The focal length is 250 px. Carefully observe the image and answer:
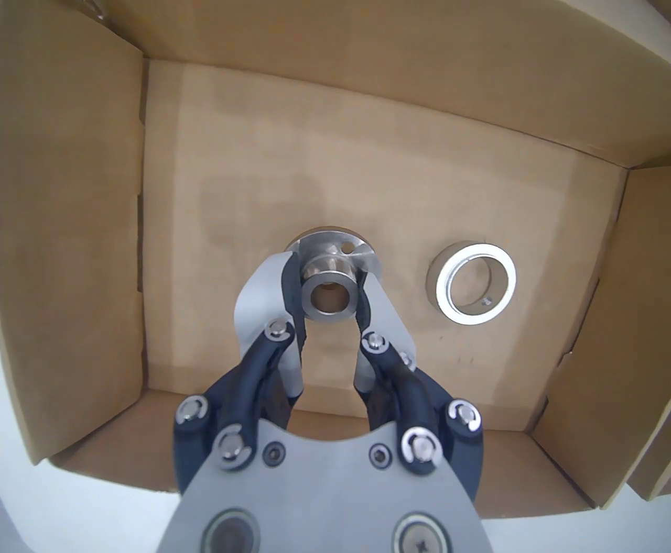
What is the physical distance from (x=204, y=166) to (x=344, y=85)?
3.44 inches

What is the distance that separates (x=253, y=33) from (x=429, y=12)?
0.075 metres

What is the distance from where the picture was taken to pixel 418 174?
0.141m

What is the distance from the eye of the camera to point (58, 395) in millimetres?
110

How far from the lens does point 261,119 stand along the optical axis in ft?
0.435

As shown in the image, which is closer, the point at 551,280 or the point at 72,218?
the point at 72,218

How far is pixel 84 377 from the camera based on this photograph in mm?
122

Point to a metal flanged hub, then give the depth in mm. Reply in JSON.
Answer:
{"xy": [330, 273], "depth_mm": 125}

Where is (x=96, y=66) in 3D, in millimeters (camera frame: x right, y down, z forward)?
(-103, -95, 99)

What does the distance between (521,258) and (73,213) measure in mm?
242

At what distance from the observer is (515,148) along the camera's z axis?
0.457 ft

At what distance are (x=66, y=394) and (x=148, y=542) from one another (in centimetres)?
9.3

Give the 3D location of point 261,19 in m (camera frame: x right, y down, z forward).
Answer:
(-0.028, -0.110, 0.098)

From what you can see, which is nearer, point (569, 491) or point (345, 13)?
point (345, 13)

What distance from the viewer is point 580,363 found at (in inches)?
6.25

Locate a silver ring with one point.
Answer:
(476,289)

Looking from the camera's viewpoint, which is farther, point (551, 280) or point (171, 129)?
point (551, 280)

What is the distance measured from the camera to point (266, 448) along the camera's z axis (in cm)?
6.0

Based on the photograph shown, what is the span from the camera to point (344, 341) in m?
0.164
